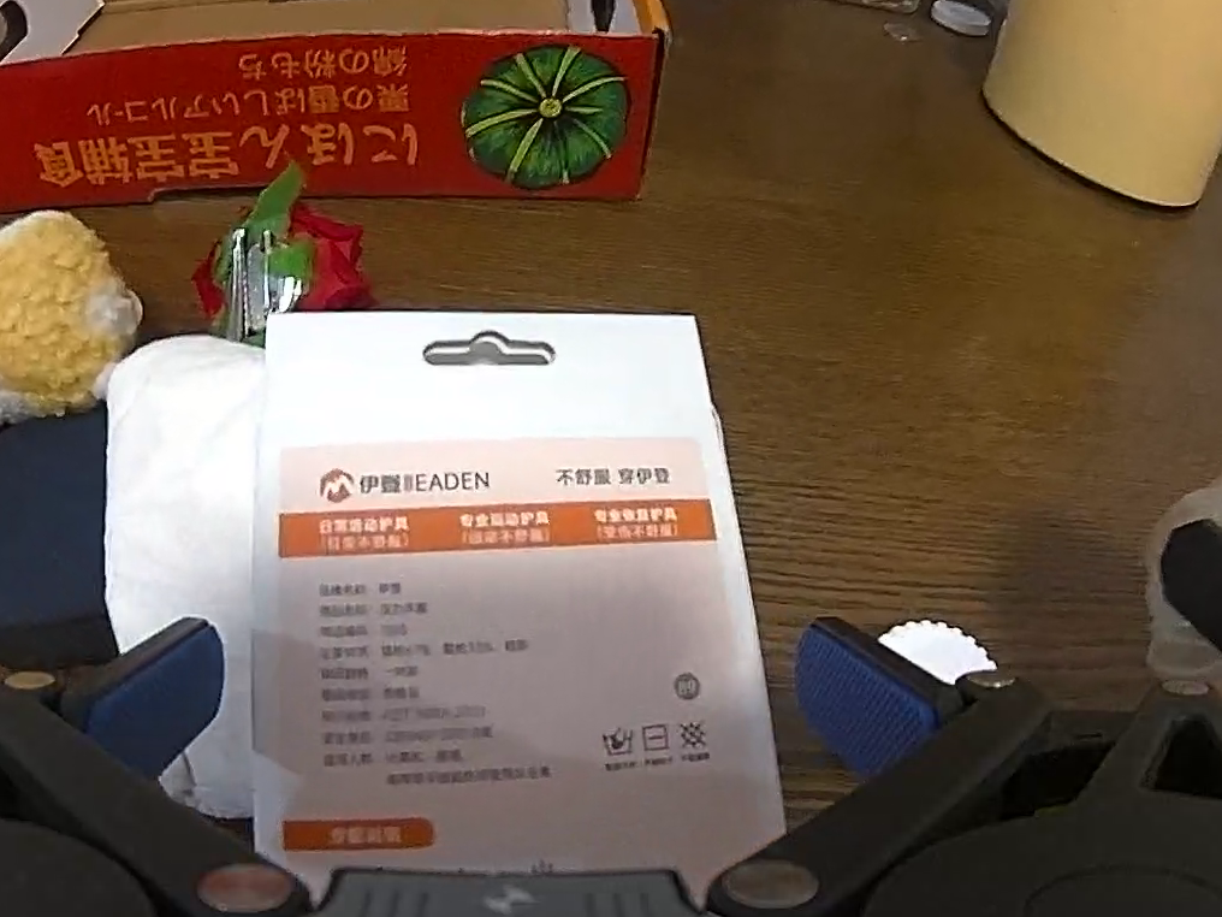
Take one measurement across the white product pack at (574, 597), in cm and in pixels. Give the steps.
True size ≈ 9.4 cm
Edges: (256, 601), (751, 595)
Size in the image = √((751 - 256)² + (601 - 595)²) = 495 px
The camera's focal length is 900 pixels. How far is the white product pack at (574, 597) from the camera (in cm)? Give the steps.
Distance from the camera = focal length × true size / size in the image = 900 × 9.4 / 495 = 17.1 cm
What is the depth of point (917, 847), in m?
0.064
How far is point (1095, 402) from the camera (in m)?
0.270
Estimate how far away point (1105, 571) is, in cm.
22.2
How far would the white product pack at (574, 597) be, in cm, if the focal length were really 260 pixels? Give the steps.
Distance from the camera = focal length × true size / size in the image = 260 × 9.4 / 495 = 4.9 cm
